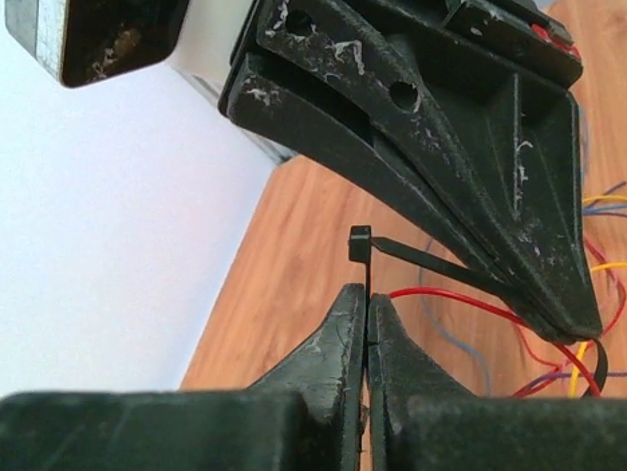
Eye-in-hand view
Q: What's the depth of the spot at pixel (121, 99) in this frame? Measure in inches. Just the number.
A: 27.1
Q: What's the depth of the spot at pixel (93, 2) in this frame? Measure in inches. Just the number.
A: 5.3
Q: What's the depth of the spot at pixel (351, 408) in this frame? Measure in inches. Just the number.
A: 2.8
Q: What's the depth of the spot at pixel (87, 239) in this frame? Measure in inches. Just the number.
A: 23.2
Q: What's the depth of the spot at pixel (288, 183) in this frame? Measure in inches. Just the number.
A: 28.8
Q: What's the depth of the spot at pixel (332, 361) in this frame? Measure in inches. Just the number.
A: 3.6
